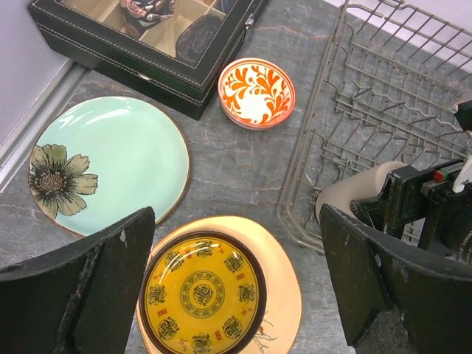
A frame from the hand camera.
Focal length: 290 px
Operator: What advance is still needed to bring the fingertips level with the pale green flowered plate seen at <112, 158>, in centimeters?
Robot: 19.0 centimeters ahead.
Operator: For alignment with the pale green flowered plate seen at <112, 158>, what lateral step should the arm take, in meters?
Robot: From here, 0.172 meters to the left.
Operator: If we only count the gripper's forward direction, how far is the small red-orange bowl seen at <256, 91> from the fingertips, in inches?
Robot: About 12.5 inches, forward only.
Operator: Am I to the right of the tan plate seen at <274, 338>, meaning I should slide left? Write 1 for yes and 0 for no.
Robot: 0
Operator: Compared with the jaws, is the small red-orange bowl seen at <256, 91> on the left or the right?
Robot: I'd say right.
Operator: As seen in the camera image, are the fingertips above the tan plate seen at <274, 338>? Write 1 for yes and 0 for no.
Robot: 1.
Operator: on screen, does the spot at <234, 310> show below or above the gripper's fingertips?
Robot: The spot at <234, 310> appears below the gripper's fingertips in the photo.
